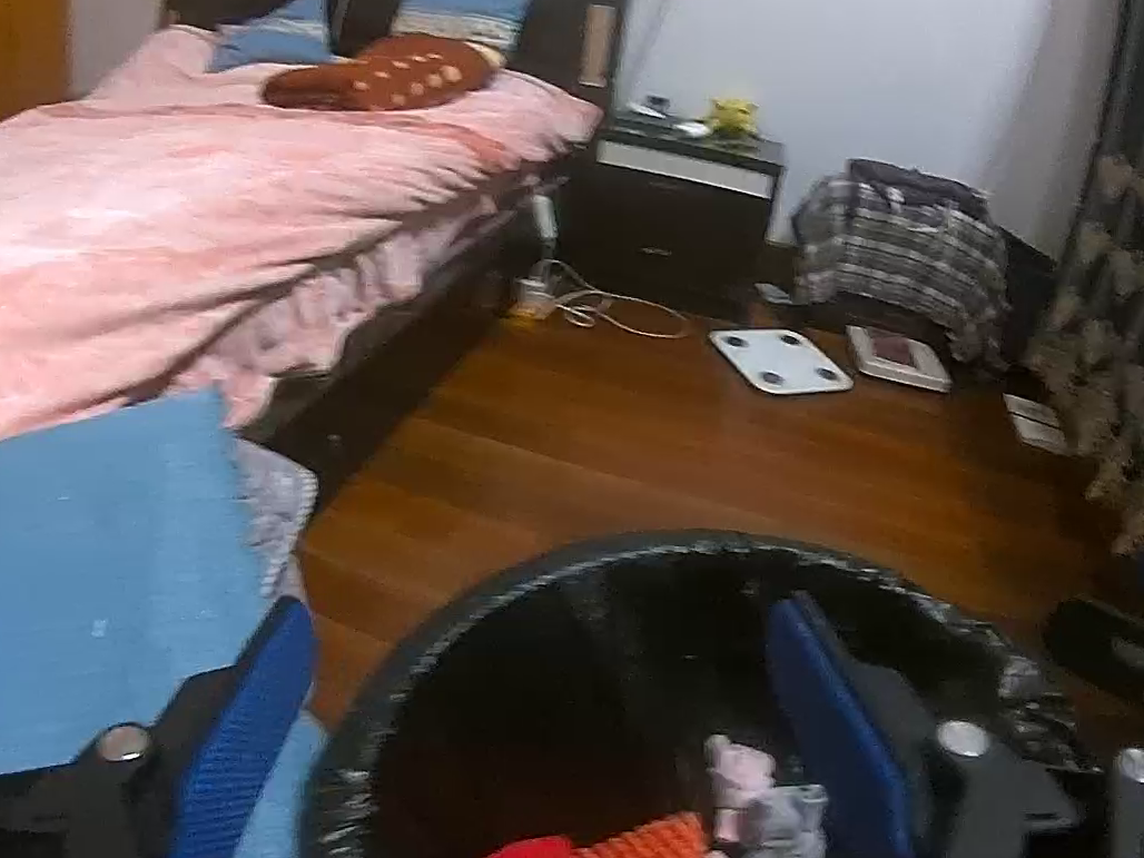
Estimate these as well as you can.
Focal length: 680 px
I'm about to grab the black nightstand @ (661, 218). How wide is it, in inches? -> Maybe 21.1 in.
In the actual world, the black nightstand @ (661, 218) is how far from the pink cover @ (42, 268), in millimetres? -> ~1469 mm
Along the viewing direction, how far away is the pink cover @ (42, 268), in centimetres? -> That's 57.8 cm.
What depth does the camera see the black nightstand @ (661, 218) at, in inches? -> About 67.7 in.
